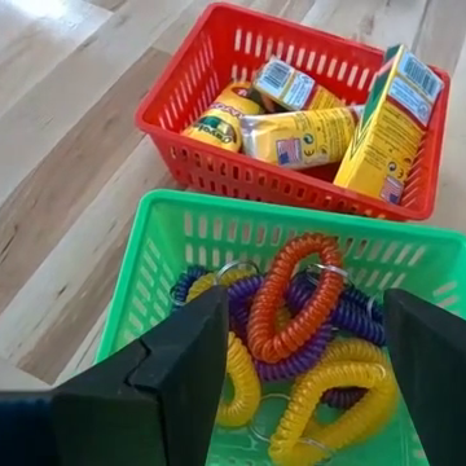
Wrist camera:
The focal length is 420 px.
Operator: With image rows numbered from the top starting at zero, is the row number of the yellow packet at (382, 150) larger than that of the yellow coil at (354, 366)?
Options: no | yes
Robot: no
Operator: Hooking the yellow coil and towing it leftward across the picture would take it which way, toward the centre or away from the centre?
Options: away from the centre | toward the centre
Robot: toward the centre
Operator: Would a small rightward shift of the gripper, as seen by the wrist camera, take it away from or toward the yellow packet at (382, 150)?
Options: toward | away from
Robot: toward
Operator: If the centre marker had to be moved to sit on the yellow coil, should the marker go right or left?
Options: left | right
Robot: right
